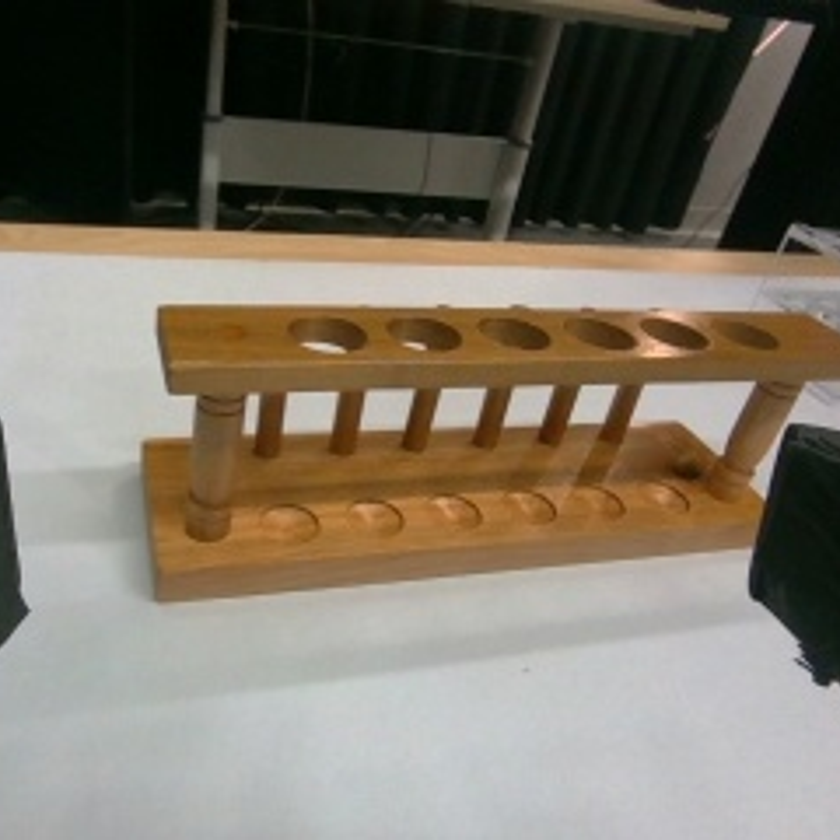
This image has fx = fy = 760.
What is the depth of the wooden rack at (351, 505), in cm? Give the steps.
Actual size ≈ 23.0 cm
Edge pixels: (145, 455), (761, 455)
Apparent size = 761 − 145 = 616 px
Depth = focal length × actual size ÷ apparent size = 760 × 23.0 ÷ 616 = 28.4 cm
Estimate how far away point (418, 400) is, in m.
0.284
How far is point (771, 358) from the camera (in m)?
0.245
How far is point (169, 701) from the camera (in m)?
0.208
